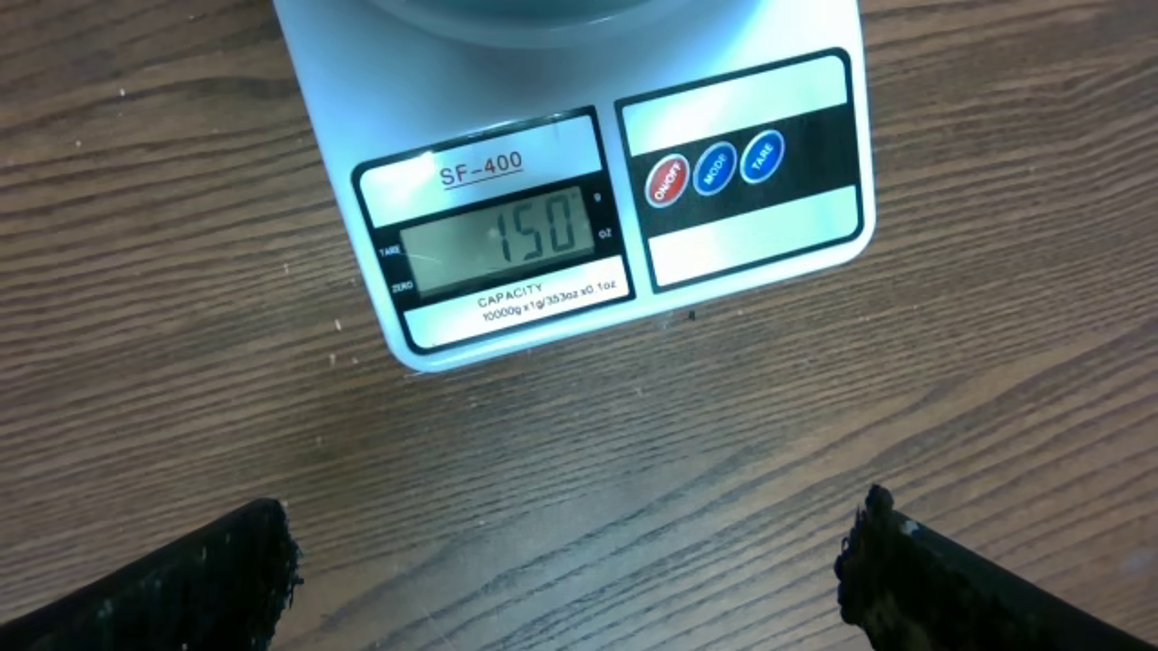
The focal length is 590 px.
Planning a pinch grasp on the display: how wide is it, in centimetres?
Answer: Approx. 1.9 centimeters
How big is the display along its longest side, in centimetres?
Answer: Approx. 5.1 centimeters
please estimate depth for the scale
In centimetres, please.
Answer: Approx. 16.2 centimeters
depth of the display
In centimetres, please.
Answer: Approx. 16.6 centimeters
